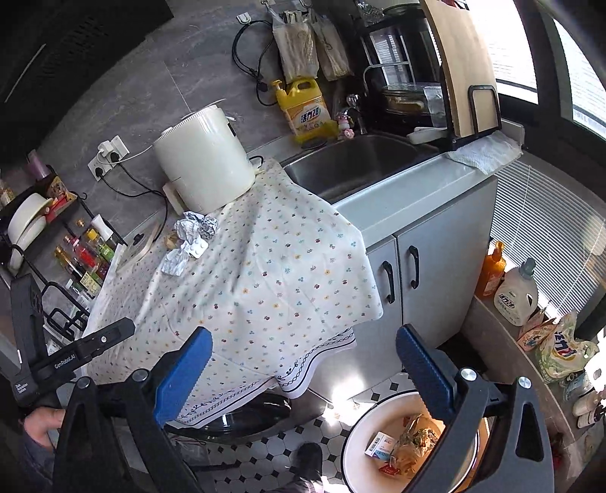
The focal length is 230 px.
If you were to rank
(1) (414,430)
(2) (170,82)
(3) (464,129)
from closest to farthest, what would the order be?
(3) (464,129)
(1) (414,430)
(2) (170,82)

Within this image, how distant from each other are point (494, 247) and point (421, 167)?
17.75 inches

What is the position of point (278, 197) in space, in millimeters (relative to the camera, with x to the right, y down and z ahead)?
(-49, -124, 454)

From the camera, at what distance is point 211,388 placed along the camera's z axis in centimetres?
40.0

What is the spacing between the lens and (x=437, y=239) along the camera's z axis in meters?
0.41

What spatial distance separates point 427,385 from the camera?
7.3cm

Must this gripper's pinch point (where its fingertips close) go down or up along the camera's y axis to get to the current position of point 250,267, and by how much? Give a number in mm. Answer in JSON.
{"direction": "up", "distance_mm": 26}

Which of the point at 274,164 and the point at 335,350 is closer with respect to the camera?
the point at 335,350

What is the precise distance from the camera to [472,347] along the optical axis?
784 millimetres

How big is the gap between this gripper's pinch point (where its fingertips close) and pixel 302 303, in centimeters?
21.6

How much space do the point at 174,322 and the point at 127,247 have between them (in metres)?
0.60

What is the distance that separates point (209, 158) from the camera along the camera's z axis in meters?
0.48

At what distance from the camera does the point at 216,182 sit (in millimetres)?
525

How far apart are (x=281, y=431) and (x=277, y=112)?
4.333 ft

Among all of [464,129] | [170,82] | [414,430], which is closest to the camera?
[464,129]

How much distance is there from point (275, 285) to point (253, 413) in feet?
1.94

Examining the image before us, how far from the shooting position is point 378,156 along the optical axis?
0.60 meters

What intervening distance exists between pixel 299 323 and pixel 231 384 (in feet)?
0.67

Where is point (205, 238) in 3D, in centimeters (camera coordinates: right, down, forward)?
(-21.7, -4.7, 48.5)

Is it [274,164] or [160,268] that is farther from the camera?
[274,164]

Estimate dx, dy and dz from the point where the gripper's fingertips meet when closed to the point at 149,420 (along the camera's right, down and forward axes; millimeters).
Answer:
(-46, 11, -84)

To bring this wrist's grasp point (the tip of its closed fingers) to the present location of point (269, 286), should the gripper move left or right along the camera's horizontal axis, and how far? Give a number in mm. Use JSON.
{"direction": "left", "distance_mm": 47}

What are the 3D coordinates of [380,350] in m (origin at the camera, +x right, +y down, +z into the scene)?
(0.230, 0.270, 0.631)

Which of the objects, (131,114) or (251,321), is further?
(131,114)

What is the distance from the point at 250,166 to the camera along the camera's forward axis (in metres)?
0.59

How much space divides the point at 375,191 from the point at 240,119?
0.56 meters

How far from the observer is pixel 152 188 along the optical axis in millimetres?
681
